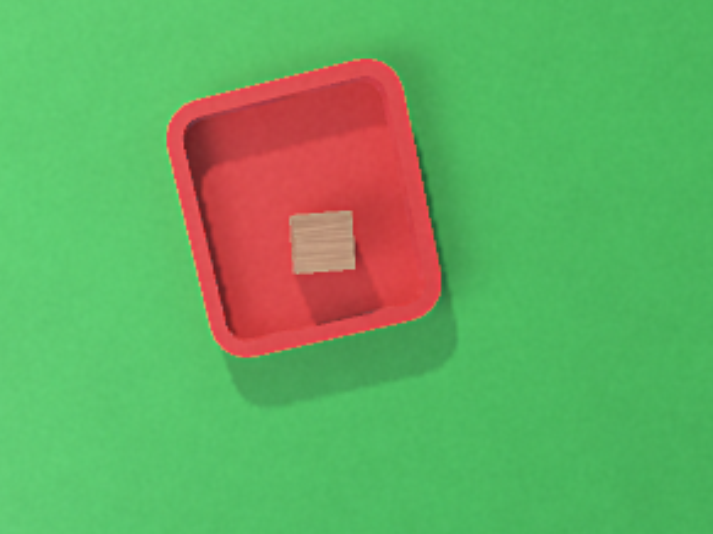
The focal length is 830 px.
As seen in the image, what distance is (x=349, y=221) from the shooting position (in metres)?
0.378

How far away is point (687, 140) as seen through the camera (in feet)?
1.411

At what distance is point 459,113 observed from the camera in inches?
16.29

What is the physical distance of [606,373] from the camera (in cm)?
42.7

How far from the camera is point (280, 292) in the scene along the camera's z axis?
1.311ft

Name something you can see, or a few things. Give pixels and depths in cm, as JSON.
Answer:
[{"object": "block", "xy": [322, 241], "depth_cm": 37.6}, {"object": "tray", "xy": [300, 167], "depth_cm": 40.0}]

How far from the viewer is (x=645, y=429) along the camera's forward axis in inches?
16.96

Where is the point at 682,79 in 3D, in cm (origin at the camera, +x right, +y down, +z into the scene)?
(14.7, -8.4, 42.9)

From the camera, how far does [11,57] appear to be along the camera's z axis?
0.382m

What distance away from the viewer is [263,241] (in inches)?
15.67
